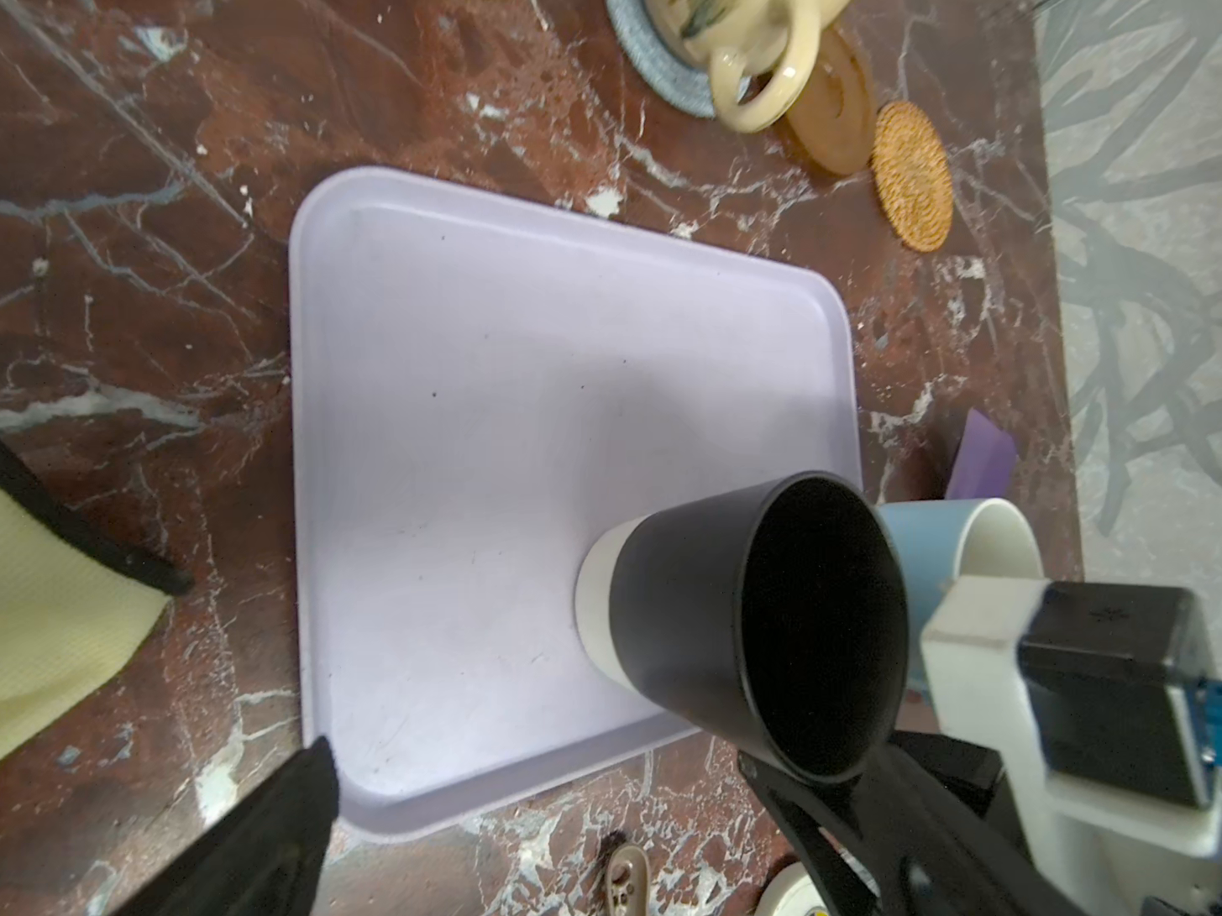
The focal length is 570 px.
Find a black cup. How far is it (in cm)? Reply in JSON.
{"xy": [763, 601], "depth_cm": 24.9}
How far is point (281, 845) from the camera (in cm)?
8.0
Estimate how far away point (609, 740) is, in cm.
24.8
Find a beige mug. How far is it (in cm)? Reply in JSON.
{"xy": [742, 13], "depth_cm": 24.7}
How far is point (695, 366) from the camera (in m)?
0.296
